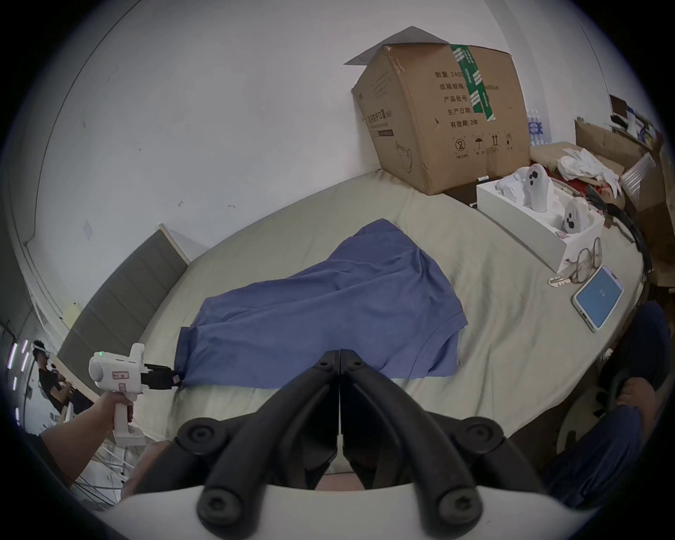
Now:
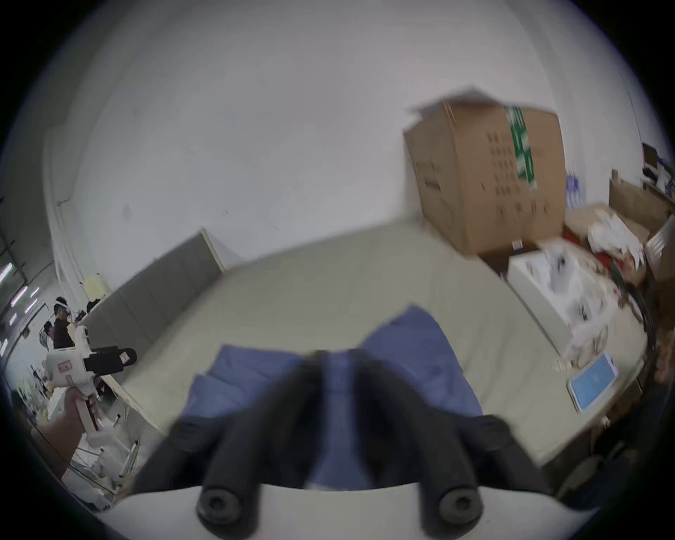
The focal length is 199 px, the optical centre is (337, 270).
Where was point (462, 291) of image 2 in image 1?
[431, 224]
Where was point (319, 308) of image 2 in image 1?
[282, 269]
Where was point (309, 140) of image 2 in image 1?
[255, 111]
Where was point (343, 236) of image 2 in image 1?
[302, 202]
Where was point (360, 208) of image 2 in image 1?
[316, 171]
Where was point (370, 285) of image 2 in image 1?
[332, 237]
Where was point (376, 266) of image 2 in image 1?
[337, 219]
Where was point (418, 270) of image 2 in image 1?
[381, 214]
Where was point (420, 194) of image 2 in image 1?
[376, 148]
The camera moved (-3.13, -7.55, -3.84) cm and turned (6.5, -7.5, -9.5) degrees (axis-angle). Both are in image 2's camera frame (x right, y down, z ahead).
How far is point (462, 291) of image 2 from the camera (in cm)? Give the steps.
Match in image 1: (431, 224)
Lens distortion: too large to triangulate
Depth ≈ 46.1 cm
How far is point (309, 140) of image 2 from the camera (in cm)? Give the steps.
Match in image 1: (255, 111)
Lens distortion: too large to triangulate
Depth ≈ 97.5 cm
